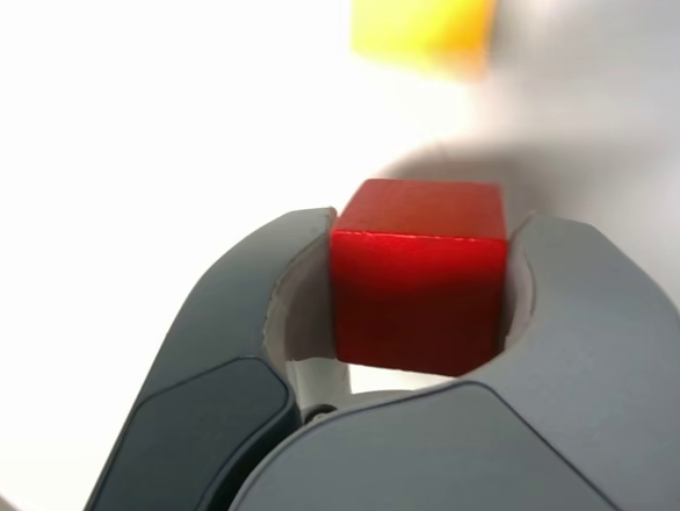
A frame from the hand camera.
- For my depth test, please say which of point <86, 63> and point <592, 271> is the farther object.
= point <86, 63>
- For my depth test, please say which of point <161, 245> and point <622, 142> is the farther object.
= point <161, 245>
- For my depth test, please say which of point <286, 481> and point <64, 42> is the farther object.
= point <64, 42>
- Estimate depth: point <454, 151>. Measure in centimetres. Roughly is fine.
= 18
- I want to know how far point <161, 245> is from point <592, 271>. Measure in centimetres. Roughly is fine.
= 20
